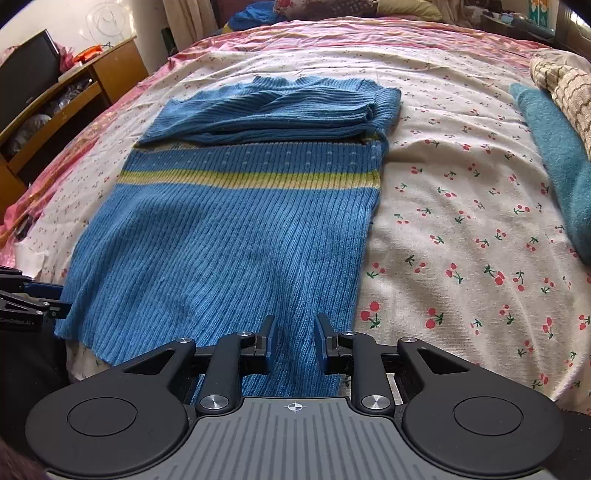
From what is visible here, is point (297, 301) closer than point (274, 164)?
Yes

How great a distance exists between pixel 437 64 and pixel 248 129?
0.410m

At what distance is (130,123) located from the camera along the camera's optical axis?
495 mm

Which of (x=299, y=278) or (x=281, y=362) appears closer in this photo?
(x=281, y=362)

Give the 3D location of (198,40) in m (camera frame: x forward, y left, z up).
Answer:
(1.657, 0.812, 1.778)

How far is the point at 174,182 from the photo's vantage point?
27.8cm

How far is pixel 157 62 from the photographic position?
5.810ft

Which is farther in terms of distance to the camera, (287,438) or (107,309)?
(107,309)

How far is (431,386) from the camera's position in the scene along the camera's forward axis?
0.058 metres

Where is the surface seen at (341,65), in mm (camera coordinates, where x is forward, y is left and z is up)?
(444, -87, 372)

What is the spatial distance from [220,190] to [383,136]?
0.172 m

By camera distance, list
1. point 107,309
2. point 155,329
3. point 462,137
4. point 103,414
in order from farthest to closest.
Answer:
point 462,137 → point 107,309 → point 155,329 → point 103,414

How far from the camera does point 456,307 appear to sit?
0.163 metres

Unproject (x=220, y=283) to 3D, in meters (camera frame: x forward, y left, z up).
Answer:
(0.200, 0.057, -0.021)

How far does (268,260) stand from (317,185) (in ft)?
0.285

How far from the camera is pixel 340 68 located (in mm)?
429

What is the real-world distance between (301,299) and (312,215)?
75 millimetres

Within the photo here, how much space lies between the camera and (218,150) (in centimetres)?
29.0

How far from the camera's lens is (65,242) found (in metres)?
0.290

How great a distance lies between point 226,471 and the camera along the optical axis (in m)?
0.037

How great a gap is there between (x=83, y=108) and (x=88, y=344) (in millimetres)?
1423

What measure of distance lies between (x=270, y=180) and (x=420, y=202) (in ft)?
0.466

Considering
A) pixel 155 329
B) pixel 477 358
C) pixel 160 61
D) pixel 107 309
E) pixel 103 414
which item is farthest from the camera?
pixel 160 61
